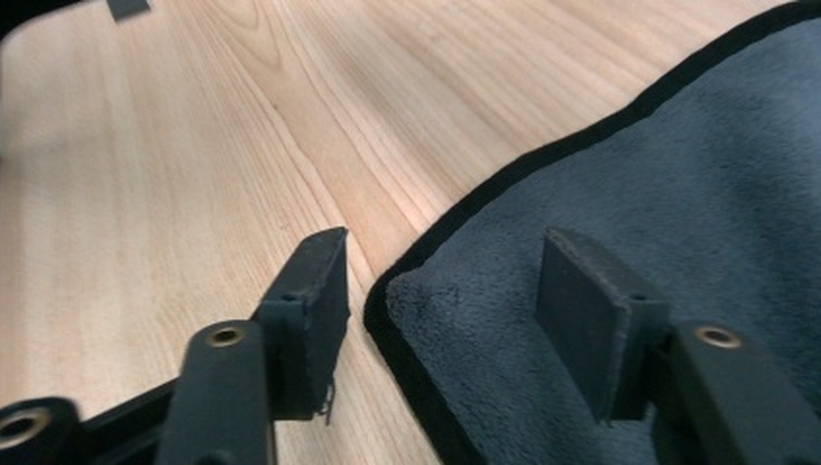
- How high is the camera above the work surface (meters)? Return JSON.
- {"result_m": 0.119}
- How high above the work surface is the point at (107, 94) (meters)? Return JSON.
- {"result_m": 0.000}
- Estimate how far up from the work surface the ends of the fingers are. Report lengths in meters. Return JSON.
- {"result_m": 0.020}
